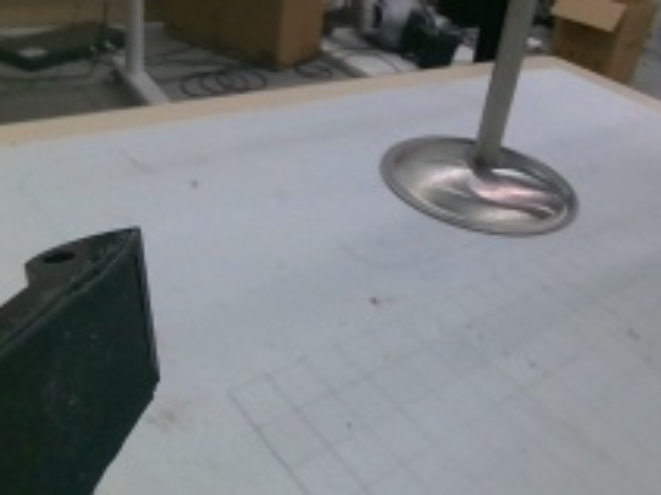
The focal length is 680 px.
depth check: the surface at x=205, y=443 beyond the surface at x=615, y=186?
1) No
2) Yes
1) No
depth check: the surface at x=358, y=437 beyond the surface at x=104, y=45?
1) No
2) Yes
1) No
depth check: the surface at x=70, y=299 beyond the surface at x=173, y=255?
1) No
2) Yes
1) No
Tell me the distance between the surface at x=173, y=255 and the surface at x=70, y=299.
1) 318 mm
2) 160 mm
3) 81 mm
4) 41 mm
1) 318 mm
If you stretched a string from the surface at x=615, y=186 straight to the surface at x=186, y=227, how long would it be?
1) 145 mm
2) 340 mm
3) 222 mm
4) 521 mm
2) 340 mm
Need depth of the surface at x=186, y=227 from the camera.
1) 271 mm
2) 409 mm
2) 409 mm
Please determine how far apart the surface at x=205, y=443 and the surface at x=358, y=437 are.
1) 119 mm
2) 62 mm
2) 62 mm
